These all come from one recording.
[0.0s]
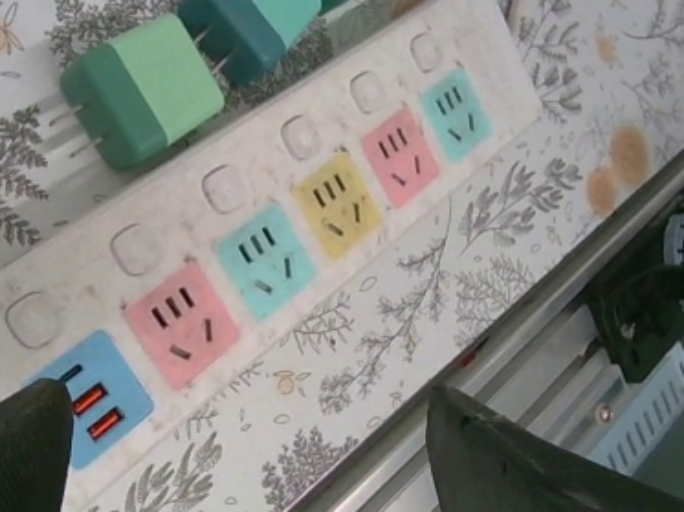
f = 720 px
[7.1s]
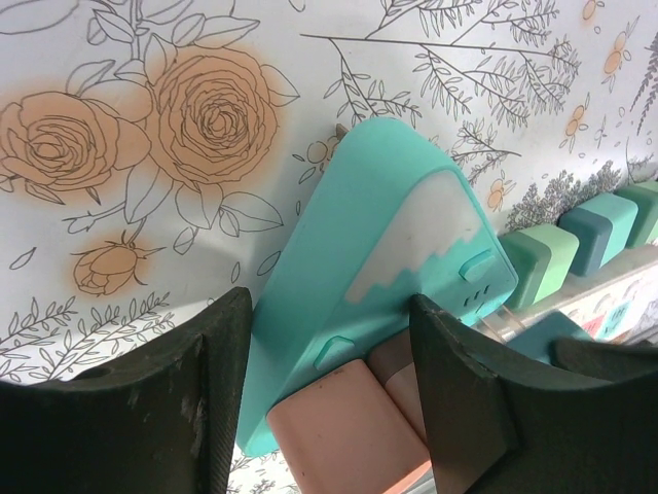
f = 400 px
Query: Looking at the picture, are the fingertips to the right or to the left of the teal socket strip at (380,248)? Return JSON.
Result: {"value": "left"}
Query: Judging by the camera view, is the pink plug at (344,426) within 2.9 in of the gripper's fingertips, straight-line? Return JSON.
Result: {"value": true}
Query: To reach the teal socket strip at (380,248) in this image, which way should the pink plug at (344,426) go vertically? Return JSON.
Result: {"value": "up"}
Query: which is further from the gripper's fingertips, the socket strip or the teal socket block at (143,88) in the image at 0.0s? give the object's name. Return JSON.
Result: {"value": "teal socket block"}
